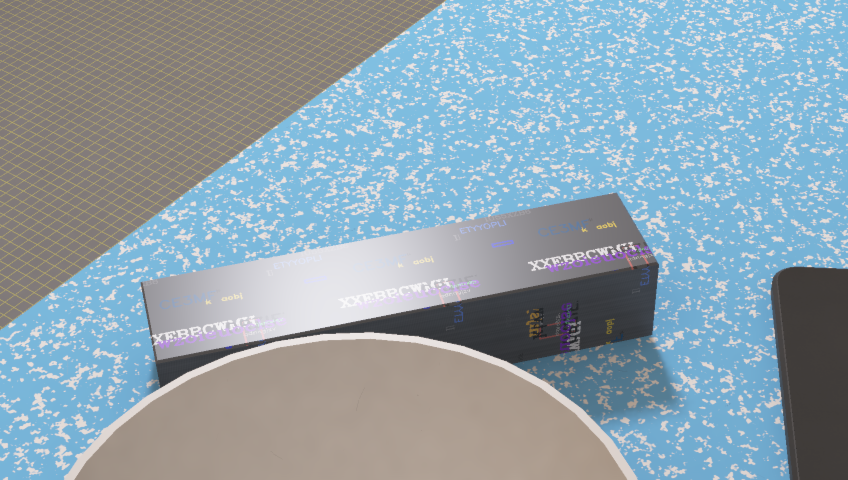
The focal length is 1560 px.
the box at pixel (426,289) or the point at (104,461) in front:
The point at (104,461)
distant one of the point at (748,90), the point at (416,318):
The point at (748,90)
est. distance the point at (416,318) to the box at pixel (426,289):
0.5 in
